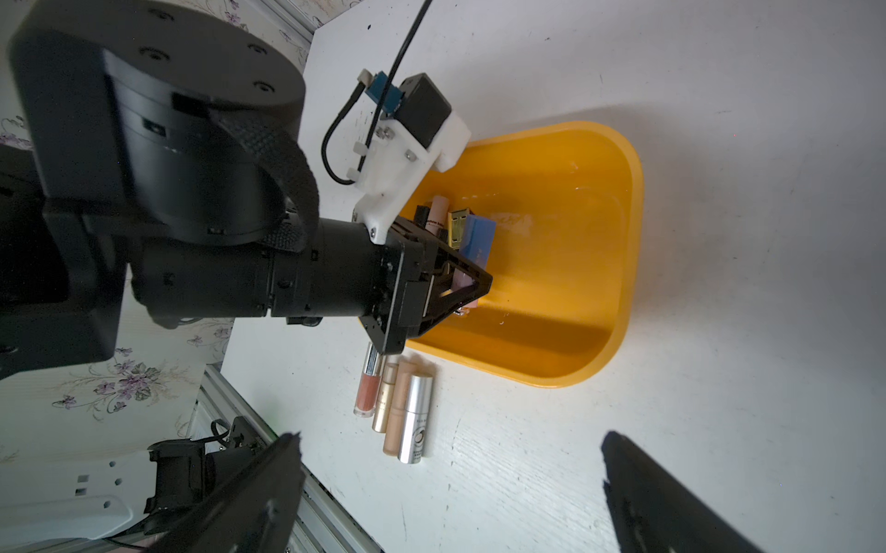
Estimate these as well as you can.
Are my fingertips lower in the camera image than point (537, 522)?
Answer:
no
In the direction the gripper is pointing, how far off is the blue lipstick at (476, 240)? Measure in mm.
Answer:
171
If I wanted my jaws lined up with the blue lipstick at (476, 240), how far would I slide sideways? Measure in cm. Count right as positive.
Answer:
+2.3
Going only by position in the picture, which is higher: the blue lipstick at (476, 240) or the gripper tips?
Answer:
the blue lipstick at (476, 240)
